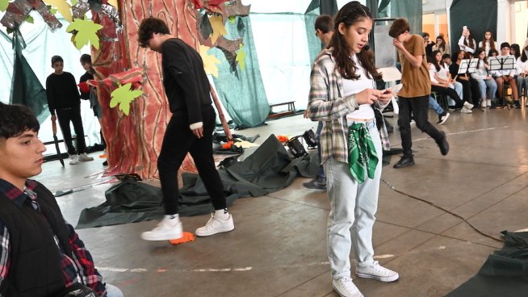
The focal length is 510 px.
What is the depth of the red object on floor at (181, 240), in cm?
419.1
